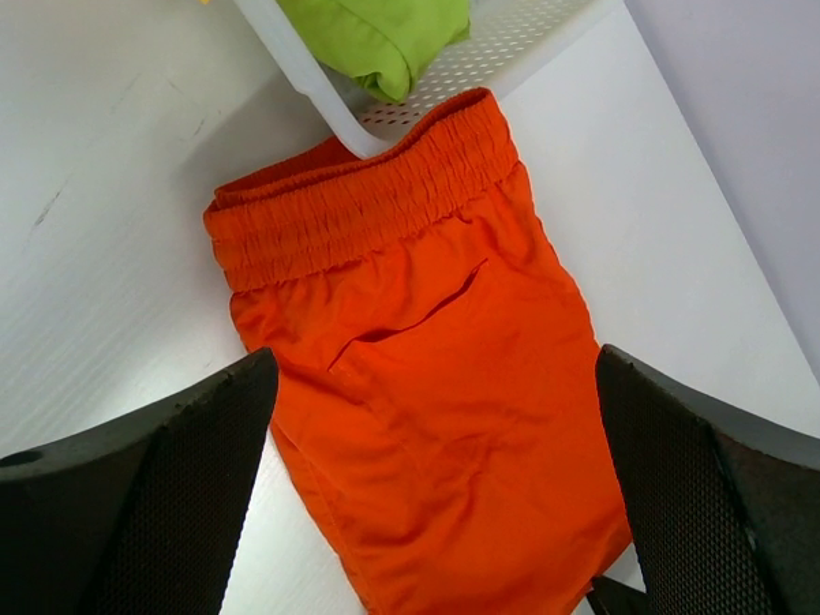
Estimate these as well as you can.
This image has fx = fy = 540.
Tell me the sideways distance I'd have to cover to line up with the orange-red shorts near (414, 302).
0.014m to the left.
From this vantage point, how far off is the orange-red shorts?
0.348m.
